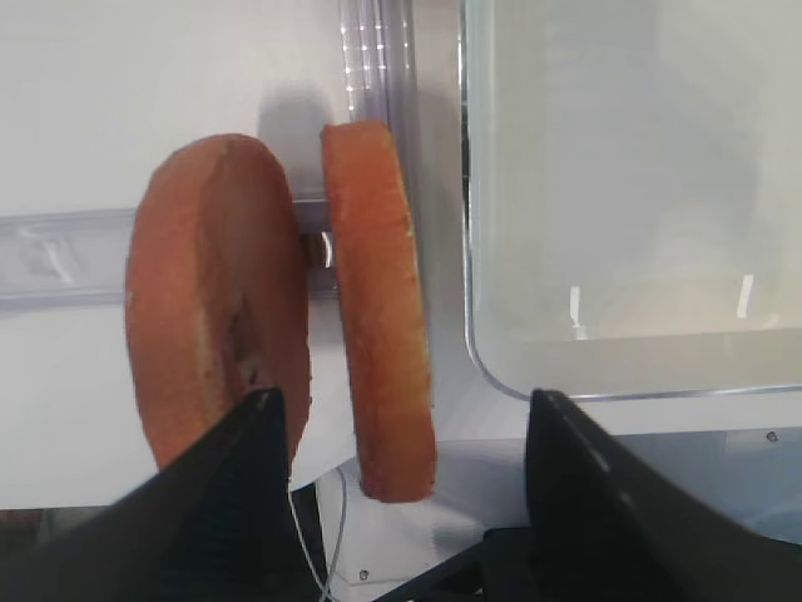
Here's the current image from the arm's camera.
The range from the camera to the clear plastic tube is 22 centimetres.
